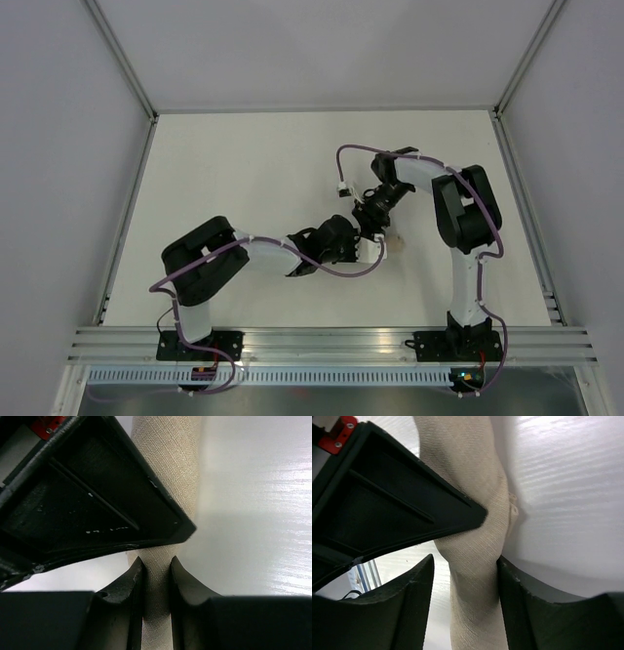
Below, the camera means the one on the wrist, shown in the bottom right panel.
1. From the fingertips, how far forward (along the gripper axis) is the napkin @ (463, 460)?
3.0cm
